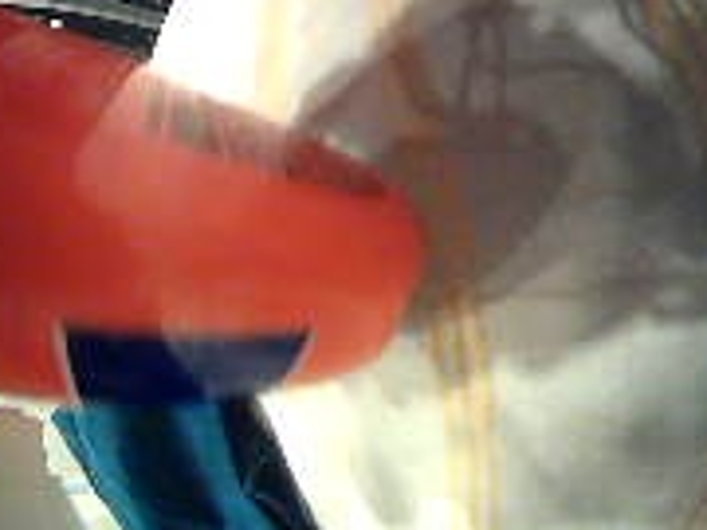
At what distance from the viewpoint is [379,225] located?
0.06 meters

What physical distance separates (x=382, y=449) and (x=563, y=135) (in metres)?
0.10

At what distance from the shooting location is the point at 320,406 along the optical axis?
0.348ft

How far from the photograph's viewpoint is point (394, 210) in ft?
0.21

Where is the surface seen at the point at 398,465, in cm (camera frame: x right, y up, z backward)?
(1.3, -6.2, -8.4)

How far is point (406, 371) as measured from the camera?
79mm

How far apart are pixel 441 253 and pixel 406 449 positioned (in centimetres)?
5.9

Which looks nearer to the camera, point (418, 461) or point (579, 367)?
point (579, 367)

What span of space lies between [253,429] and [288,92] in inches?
6.40

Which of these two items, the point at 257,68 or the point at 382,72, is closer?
the point at 382,72

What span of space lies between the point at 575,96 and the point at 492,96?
1.8 cm

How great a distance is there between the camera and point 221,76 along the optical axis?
0.15 m

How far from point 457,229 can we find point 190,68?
0.26 meters

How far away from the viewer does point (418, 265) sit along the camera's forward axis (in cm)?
6.8

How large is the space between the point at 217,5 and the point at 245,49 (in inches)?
4.25

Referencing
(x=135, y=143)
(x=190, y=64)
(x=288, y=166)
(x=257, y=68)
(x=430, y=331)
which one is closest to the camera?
(x=135, y=143)

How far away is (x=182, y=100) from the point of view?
0.03 m

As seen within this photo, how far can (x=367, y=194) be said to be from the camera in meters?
0.06

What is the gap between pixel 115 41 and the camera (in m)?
1.60

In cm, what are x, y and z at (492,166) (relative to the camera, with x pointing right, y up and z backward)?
(3.0, 2.0, -5.8)

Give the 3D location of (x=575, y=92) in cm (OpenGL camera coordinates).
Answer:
(4.5, 3.2, -4.3)

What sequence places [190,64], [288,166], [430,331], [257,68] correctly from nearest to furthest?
[288,166], [430,331], [257,68], [190,64]

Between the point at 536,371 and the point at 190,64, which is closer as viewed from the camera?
the point at 536,371
